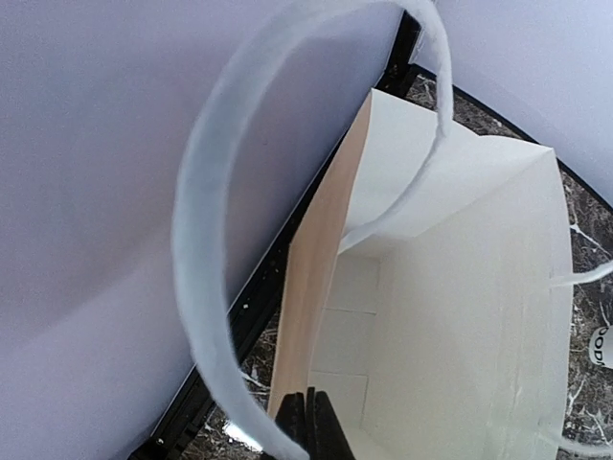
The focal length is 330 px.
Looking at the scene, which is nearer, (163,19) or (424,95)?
(163,19)

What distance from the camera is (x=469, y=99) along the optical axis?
46.0cm

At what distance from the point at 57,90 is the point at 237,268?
0.305m

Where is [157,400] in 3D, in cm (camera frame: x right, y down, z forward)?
(-16.7, 19.9, 32.9)

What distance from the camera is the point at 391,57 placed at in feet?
1.600

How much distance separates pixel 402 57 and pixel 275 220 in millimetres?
352

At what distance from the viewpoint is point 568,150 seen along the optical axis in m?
0.426

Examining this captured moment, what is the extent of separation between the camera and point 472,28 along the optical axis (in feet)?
1.219

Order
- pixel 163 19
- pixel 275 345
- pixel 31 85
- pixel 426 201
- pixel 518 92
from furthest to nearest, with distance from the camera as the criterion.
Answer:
pixel 518 92, pixel 275 345, pixel 426 201, pixel 163 19, pixel 31 85

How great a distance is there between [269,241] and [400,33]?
1.241ft

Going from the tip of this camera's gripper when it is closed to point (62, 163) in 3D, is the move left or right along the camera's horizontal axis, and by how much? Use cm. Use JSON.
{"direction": "left", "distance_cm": 8.9}

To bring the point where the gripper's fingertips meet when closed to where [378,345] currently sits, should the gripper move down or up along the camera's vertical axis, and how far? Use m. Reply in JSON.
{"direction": "down", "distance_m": 0.070}

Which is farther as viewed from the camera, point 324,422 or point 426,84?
point 426,84

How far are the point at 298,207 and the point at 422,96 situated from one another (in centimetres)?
25.9

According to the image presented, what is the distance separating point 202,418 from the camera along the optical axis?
1.138 feet

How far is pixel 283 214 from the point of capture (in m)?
0.423

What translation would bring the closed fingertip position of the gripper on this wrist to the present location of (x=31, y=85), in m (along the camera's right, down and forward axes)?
(-0.082, -0.097, -0.024)

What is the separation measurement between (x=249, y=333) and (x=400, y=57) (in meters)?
0.485

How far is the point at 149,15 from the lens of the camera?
9.4 centimetres

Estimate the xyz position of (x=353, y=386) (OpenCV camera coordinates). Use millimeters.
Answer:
(62, 172, 335)

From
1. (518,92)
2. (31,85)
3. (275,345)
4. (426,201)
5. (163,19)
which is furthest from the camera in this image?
(518,92)

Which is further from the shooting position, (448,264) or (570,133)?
(570,133)

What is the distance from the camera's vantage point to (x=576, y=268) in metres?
0.387

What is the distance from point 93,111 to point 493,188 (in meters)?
0.251

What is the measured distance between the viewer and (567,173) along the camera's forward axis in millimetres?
429

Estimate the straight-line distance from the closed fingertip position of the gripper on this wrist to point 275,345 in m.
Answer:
0.293

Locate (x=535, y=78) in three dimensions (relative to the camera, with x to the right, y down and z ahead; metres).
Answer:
(0.359, -0.231, 0.369)
